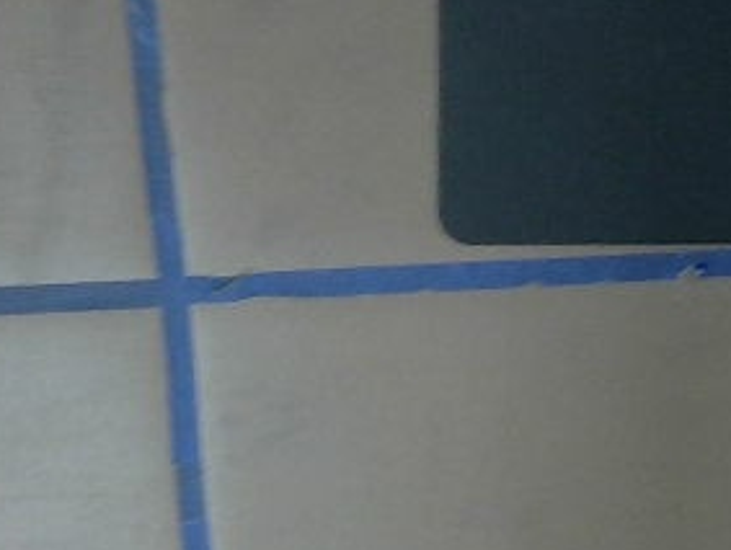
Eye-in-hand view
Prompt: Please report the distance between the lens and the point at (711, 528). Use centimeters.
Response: 42.1 cm

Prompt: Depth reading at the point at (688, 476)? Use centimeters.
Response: 41.7 cm

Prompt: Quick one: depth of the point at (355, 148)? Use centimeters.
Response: 40.5 cm

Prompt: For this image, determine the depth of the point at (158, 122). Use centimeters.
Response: 41.0 cm

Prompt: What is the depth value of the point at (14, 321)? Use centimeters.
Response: 43.0 cm

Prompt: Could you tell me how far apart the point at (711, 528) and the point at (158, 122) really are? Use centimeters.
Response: 23.9 cm

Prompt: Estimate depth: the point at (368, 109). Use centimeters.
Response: 40.1 cm

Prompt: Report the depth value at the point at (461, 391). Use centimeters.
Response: 41.9 cm

